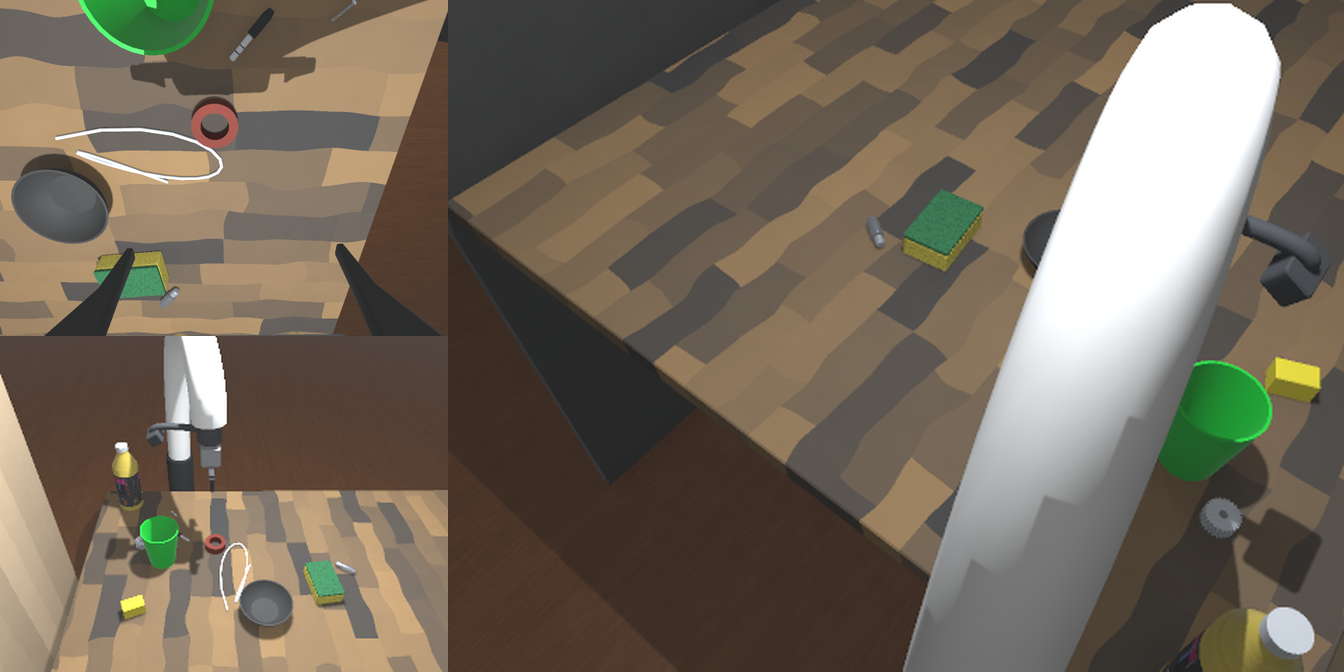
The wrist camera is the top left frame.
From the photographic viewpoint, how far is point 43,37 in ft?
0.930

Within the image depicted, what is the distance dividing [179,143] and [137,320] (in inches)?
14.93

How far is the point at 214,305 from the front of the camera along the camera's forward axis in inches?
19.80

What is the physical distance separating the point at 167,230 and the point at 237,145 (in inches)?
6.71

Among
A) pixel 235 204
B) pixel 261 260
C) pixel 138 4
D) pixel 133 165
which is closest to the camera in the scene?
pixel 138 4

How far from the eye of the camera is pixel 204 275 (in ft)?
1.518

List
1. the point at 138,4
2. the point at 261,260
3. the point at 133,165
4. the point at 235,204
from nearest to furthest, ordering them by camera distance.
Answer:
the point at 138,4
the point at 133,165
the point at 235,204
the point at 261,260

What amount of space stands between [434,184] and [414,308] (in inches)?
39.21

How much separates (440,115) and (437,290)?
1203 millimetres

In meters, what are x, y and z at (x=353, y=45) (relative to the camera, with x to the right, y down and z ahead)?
(0.132, -0.125, 0.288)

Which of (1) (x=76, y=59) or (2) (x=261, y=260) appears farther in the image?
(2) (x=261, y=260)

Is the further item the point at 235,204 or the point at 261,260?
the point at 261,260

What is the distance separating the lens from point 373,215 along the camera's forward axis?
1.309 ft

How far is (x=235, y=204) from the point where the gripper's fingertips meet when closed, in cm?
25.2

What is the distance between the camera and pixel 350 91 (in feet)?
1.020

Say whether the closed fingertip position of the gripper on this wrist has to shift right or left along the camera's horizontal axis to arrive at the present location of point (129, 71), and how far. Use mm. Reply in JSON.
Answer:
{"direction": "left", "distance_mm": 107}

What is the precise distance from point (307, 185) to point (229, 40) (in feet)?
0.679

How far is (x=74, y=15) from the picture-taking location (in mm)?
274

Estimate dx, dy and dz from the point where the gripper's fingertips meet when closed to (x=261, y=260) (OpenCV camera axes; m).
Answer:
(0.055, 0.105, 0.307)

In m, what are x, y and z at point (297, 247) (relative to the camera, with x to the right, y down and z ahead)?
(0.112, 0.122, 0.431)

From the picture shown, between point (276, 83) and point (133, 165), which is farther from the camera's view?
point (133, 165)

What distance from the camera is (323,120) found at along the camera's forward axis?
1.076ft

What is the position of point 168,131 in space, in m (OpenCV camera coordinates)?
(-0.066, -0.044, 0.335)

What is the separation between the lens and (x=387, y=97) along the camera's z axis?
1.030 ft

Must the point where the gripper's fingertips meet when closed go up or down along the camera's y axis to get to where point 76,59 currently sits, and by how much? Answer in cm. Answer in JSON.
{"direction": "up", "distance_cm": 15.5}

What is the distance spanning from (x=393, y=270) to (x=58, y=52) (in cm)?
191.7

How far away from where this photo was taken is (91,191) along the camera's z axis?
1.225 feet
